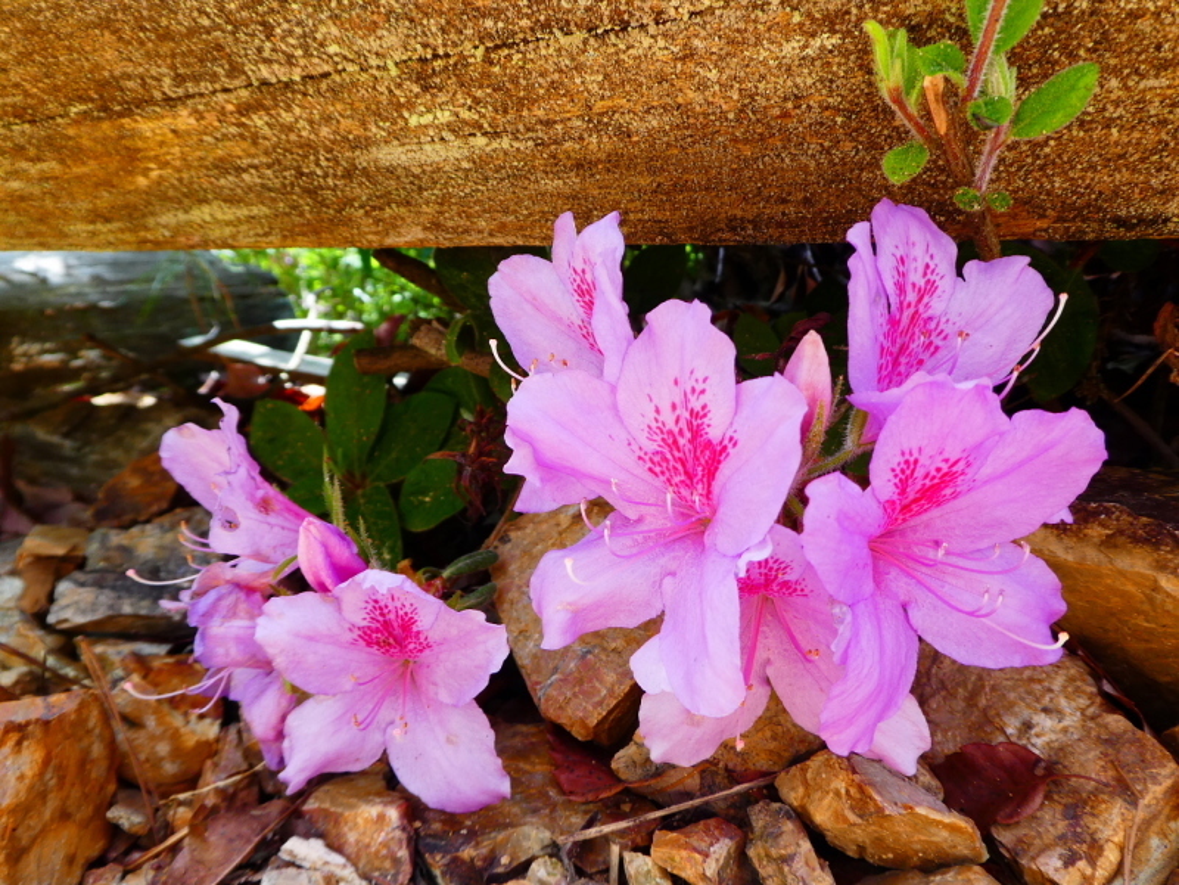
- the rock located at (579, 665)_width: 0.032 m
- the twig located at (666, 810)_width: 0.002 m
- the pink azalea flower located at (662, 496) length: 0.071 m
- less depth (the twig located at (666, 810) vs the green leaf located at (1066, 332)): The twig
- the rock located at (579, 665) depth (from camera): 0.308 m
